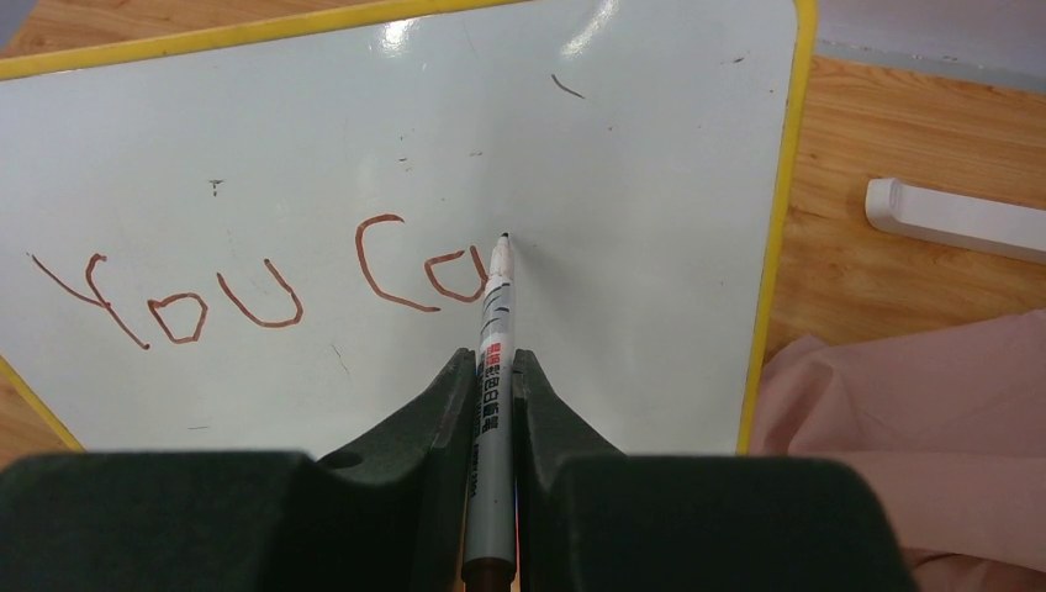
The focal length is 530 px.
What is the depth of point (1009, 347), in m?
0.287
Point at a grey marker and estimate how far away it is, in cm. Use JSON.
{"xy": [491, 408], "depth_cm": 11.9}
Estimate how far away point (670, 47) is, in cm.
17.5
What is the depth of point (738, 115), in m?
0.187
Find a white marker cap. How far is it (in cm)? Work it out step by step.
Position in the image: (956, 221)
Opposite edges: (952, 246), (962, 196)
Span in the image = sqrt((962 - 952)^2 + (246 - 196)^2) = 51 px
True span: about 3.4 cm
Depth = focal length * true span / span in the image = 530 * 3.4 / 51 = 35.3 cm
